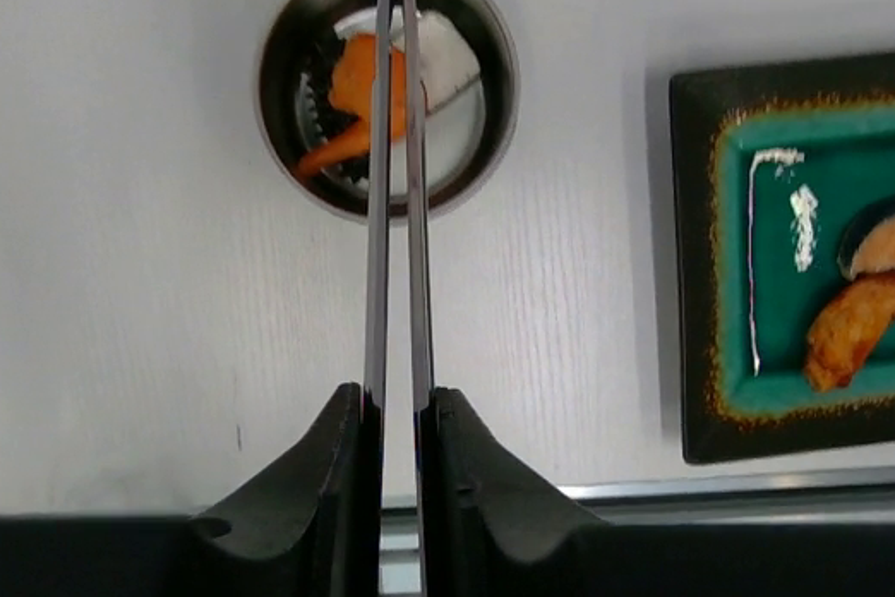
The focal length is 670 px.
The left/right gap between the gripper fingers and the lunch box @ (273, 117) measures 65 mm to the left.
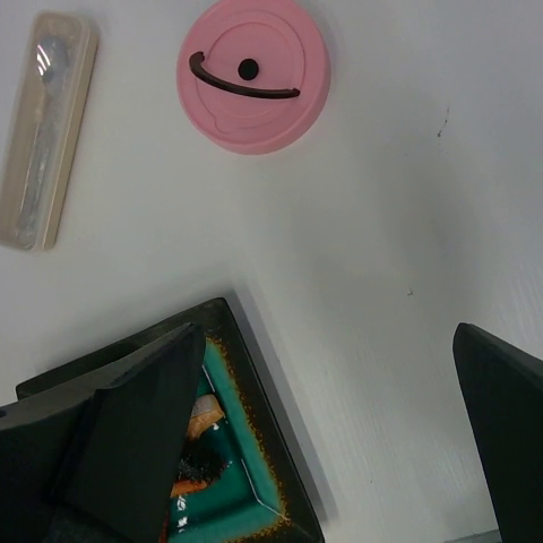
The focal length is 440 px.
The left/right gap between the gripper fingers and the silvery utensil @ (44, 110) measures 245 mm to the left.
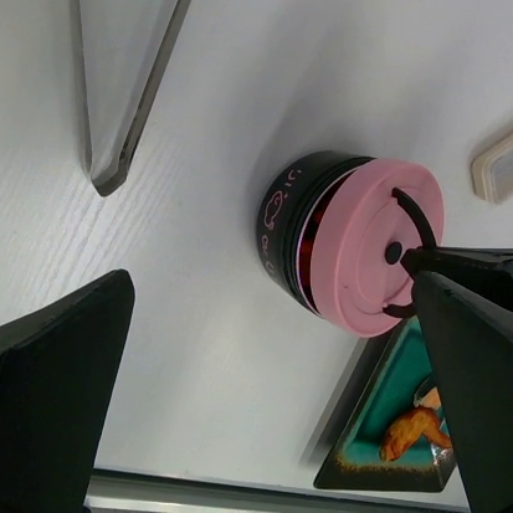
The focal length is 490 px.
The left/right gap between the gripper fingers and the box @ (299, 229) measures 12 mm to the right.
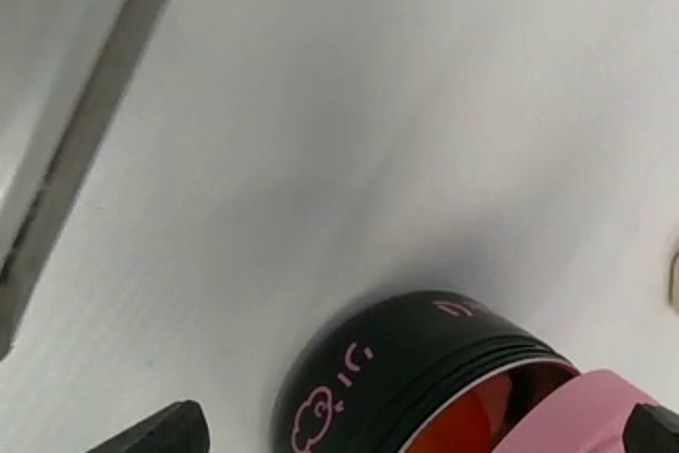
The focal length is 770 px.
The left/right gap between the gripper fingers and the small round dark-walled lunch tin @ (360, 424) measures 22 mm to the left.
